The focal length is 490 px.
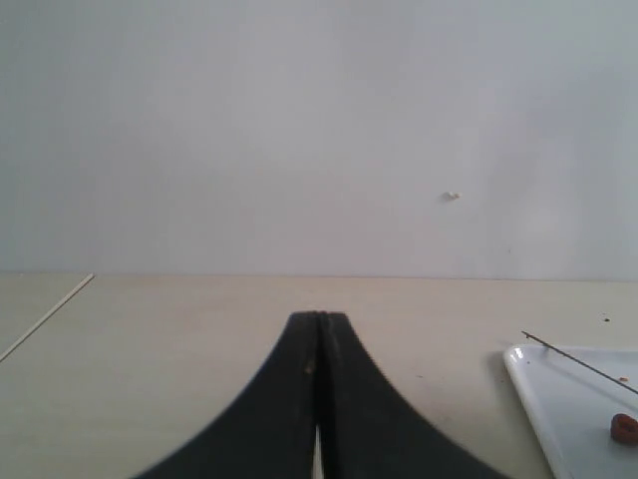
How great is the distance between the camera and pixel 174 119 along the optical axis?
0.644 meters

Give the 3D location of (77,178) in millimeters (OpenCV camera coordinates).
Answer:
(-329, -53, 677)

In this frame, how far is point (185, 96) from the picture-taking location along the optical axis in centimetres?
63.2

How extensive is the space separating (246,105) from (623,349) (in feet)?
1.688

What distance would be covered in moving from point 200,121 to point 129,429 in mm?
376

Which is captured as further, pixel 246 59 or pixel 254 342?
pixel 246 59

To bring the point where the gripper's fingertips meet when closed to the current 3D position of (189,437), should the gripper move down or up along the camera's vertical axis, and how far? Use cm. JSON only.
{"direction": "down", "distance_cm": 15.4}

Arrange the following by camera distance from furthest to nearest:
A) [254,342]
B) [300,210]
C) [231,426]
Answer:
1. [300,210]
2. [254,342]
3. [231,426]

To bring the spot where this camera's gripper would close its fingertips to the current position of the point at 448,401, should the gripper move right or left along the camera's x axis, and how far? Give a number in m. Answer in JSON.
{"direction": "right", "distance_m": 0.120}

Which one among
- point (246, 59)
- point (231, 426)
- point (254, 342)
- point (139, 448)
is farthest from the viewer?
point (246, 59)

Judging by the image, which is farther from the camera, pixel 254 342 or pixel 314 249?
pixel 314 249

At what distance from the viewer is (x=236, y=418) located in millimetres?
73

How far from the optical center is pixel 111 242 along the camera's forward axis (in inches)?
27.99

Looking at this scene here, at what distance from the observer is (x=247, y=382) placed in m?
0.487

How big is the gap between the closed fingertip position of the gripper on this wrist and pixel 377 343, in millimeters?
452

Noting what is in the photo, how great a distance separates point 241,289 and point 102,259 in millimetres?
217

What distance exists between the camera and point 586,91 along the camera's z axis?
613 mm

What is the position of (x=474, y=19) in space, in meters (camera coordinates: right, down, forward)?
(0.186, -0.235, 0.588)

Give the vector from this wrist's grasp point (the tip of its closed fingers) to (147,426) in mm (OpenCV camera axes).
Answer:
(-150, 150, 311)

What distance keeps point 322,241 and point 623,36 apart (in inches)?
17.71

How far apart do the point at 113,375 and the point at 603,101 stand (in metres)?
0.650

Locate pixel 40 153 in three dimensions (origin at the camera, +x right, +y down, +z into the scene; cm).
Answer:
(-37.3, -8.6, 66.6)

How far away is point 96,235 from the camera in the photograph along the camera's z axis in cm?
70.8

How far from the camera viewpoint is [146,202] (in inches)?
26.99

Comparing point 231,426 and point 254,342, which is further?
point 254,342

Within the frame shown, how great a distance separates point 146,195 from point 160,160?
0.057m

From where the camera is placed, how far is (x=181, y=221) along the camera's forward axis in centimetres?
69.4
